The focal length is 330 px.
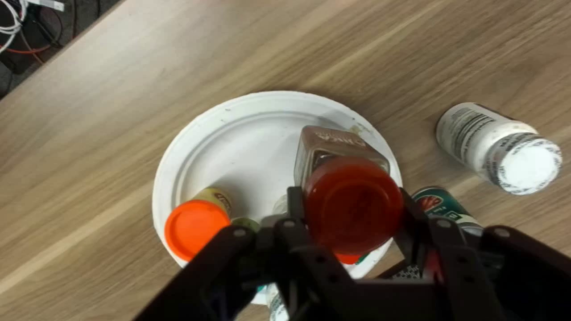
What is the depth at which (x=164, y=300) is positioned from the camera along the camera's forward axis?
0.09m

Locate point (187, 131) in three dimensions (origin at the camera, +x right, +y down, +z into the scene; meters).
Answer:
(-0.077, -0.024, 0.254)

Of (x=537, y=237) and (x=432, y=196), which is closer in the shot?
(x=432, y=196)

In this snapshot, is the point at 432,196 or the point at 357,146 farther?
the point at 432,196

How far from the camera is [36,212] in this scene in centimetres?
30.4

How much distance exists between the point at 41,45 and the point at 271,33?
1401 mm

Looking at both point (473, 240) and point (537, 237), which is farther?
point (537, 237)

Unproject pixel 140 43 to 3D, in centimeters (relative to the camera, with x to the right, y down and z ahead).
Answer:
(-11.1, -9.1, 24.9)

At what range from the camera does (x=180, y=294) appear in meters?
0.09

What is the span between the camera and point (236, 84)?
26.3 centimetres

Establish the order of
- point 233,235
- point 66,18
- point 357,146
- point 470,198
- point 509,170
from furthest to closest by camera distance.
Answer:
point 66,18 → point 470,198 → point 509,170 → point 357,146 → point 233,235

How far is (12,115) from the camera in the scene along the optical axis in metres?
0.27

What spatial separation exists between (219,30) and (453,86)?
0.19 metres

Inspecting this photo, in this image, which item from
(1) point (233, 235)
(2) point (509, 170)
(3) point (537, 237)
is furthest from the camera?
(3) point (537, 237)

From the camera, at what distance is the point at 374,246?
0.479 feet

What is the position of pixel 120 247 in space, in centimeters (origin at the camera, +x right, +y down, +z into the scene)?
(-16.4, 8.3, 32.2)

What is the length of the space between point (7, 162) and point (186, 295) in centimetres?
29.3

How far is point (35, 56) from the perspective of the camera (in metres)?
1.26

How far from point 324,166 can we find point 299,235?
4.1 centimetres

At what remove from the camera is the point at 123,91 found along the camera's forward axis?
0.26 m

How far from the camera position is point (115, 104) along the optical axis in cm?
26.7

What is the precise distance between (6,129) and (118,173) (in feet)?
0.31

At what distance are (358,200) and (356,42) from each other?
0.522ft
